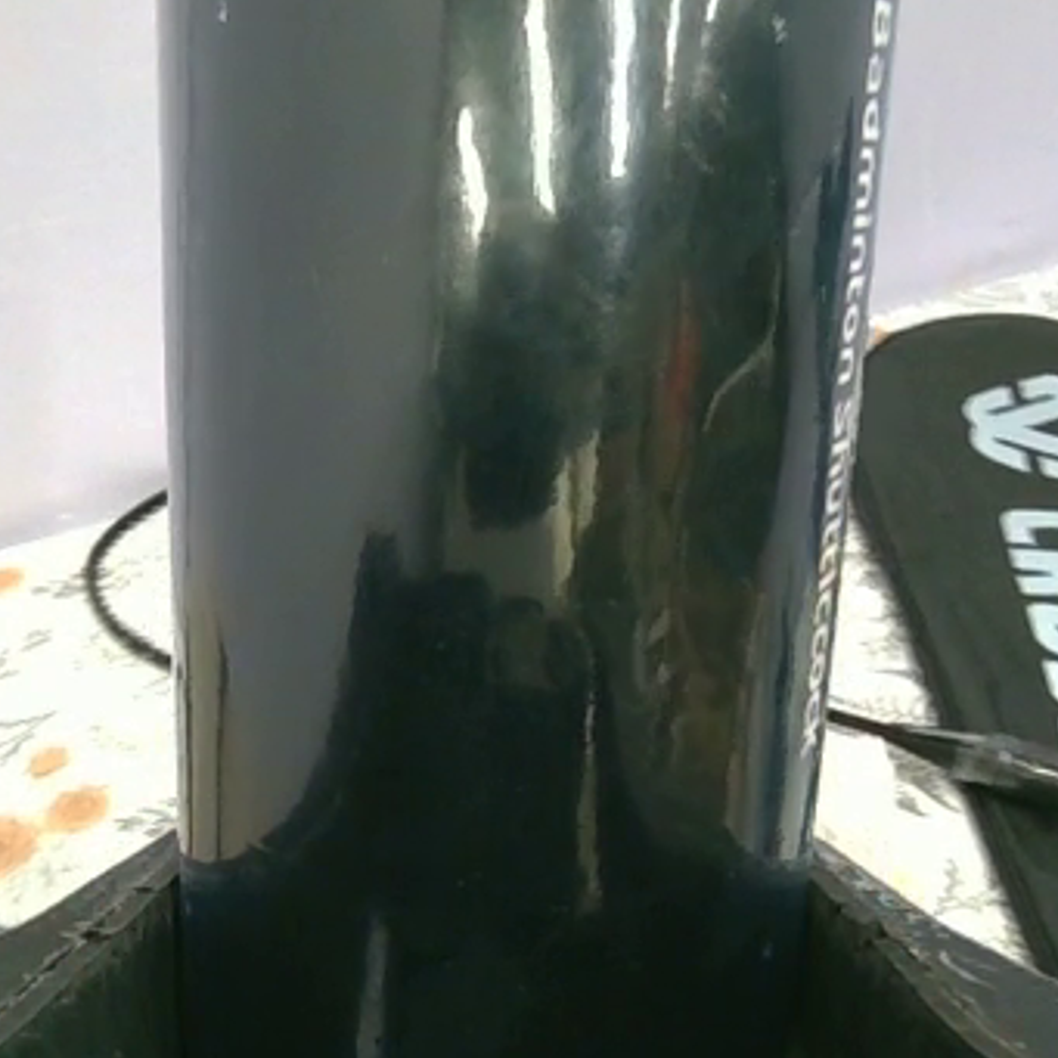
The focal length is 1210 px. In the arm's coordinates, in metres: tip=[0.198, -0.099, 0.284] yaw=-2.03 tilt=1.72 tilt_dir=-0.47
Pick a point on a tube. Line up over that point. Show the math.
Tube: pixel (504, 414)
Where the gripper would land: below the picture
Gap right in the picture ≈ 0.004 m
Gap up in the picture ≈ -0.020 m, ignoring height (the point only appears above the landing spot because of the viewpoint)
Picture right, in the arm's axes = (cos(yaw), sin(yaw)) = (cos(-2.03), sin(-2.03)) = (-0.443, -0.896)
Picture up, in the arm's axes = (-sin(yaw), cos(yaw)) = (0.896, -0.443)
Move = gap right × picture right + gap up × picture up = 0.004 × (-0.443, -0.896) + (-0.020) × (0.896, -0.443) = (-0.020, 0.005) m
New position = tip + move = (0.198, -0.099) + (-0.020, 0.005) = (0.178, -0.094) m
Distance to move = √((-0.020)² + 0.005²) = 0.021 m
Lined up before the move (within 0.02 m)? 0.021 ≥ 0.02, so no
